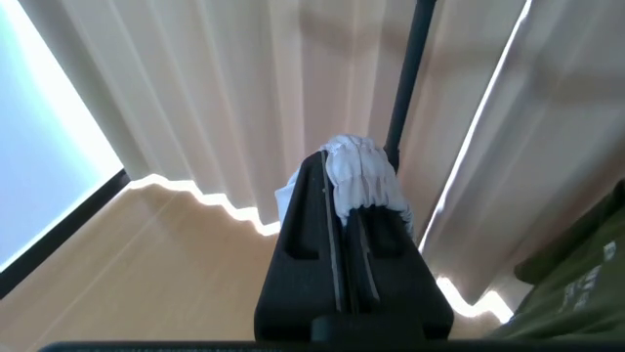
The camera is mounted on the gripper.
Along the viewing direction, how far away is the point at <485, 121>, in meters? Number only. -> 0.573
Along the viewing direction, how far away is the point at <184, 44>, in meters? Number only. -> 0.761
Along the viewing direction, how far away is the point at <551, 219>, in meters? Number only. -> 0.658
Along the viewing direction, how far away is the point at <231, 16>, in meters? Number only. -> 0.648
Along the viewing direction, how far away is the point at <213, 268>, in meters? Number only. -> 1.261
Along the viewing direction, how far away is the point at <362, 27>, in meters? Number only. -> 0.549
